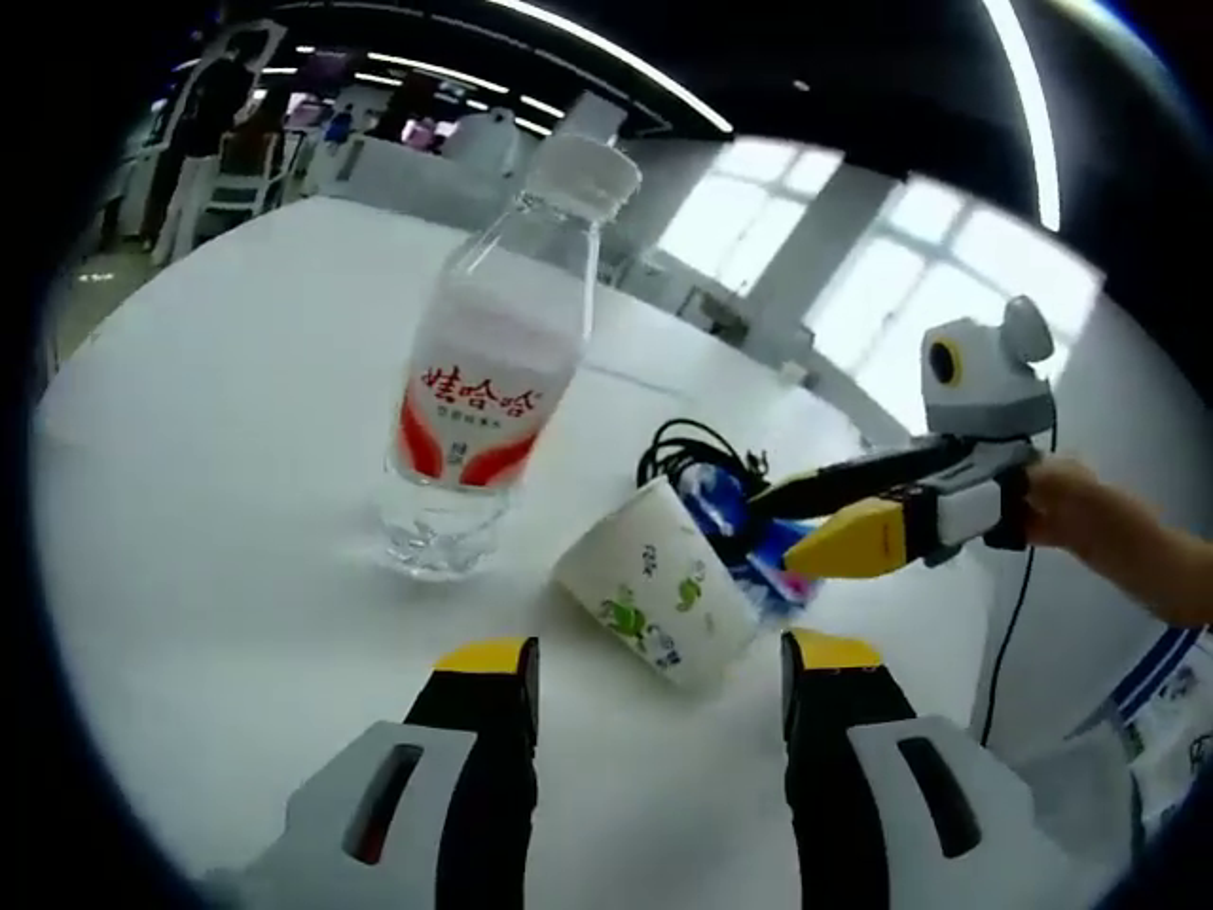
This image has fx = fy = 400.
Does the width of the paper cup exceed 0.024 m?
a: No
b: Yes
b: Yes
Work out how far the paper cup is from the camera's viewpoint.
a: 0.157 m
b: 0.316 m
c: 0.223 m
a: 0.157 m
